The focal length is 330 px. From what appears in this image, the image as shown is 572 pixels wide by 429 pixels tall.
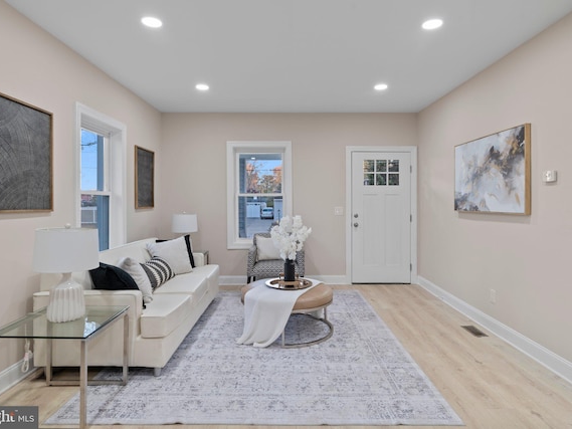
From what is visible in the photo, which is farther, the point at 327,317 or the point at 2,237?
the point at 327,317

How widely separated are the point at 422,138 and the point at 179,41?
3.55 m

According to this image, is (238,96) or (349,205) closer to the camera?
(238,96)

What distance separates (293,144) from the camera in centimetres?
498

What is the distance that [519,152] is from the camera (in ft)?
9.16

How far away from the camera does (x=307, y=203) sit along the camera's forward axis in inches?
196

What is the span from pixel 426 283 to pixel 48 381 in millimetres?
4372

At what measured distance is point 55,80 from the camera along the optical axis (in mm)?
2732

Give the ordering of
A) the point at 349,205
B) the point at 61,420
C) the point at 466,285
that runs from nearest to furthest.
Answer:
the point at 61,420 < the point at 466,285 < the point at 349,205

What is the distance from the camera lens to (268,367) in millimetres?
2508

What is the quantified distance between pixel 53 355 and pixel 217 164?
3.20m

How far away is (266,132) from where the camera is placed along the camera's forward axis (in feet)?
16.3

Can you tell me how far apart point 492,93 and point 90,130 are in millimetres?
4039

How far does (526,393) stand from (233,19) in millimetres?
3286

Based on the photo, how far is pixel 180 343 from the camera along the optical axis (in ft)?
9.00

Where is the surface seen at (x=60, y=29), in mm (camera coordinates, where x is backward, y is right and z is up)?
(-2613, -1753, 1442)

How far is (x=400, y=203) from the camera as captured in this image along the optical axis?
500 cm

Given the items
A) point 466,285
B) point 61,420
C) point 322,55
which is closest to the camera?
point 61,420

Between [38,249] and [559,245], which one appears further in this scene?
[559,245]

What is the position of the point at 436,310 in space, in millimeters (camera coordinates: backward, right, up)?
(-3800, 1738, -1111)

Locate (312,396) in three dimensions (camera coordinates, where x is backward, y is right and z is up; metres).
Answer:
(-2.13, 0.17, -1.17)

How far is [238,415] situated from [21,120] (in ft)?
8.12

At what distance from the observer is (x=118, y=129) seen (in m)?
3.72
